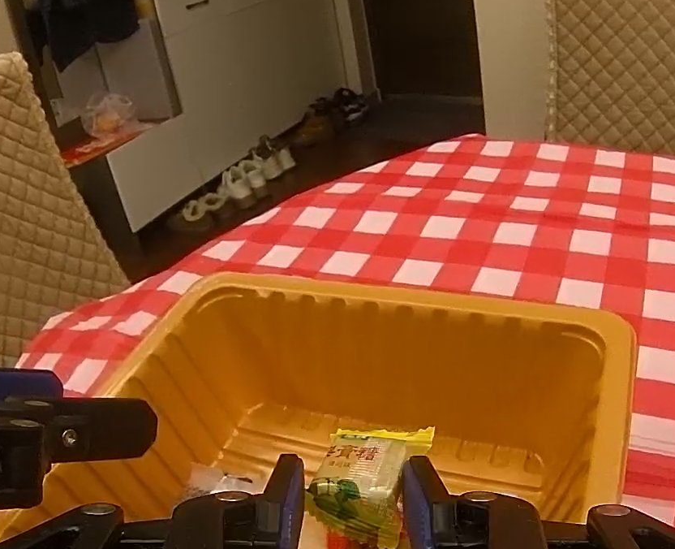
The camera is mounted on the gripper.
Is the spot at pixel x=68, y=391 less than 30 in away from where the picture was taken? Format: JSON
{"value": true}

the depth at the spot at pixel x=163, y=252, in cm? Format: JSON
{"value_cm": 220.9}

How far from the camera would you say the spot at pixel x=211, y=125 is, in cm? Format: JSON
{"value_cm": 241.0}

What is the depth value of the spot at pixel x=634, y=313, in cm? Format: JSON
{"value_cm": 33.6}

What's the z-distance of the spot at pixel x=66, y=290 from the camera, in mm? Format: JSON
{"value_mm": 919}

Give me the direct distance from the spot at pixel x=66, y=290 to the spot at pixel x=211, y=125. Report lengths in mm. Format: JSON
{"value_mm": 1623}

